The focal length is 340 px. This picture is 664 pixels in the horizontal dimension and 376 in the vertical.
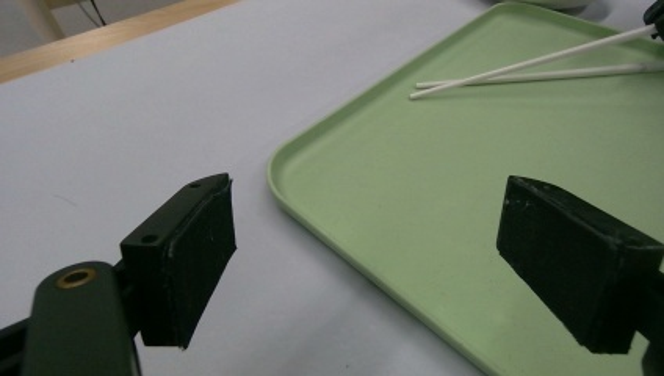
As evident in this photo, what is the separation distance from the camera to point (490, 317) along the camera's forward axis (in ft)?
0.541

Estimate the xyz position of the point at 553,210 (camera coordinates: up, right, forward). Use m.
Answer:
(-0.005, 0.051, 0.077)

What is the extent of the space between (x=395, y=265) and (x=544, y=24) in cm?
35.0

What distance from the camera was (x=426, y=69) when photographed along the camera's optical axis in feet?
0.994

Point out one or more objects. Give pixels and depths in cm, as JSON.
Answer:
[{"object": "held chopstick", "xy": [569, 52], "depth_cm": 30.8}]

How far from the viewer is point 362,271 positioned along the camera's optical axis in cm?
17.5

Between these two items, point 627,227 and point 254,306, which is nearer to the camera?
point 627,227

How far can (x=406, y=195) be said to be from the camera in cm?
21.2

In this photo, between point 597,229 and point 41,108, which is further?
point 41,108

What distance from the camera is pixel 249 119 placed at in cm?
25.9

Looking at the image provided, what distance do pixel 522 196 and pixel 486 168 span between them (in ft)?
0.498

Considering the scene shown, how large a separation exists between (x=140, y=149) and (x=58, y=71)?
0.145 metres

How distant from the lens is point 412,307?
0.161 meters

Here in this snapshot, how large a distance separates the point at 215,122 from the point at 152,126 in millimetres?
46

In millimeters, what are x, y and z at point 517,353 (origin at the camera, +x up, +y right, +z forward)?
(-76, 85, 155)

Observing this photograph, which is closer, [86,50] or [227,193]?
[227,193]

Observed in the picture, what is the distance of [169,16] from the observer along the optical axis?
412mm

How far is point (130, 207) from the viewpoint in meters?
0.205
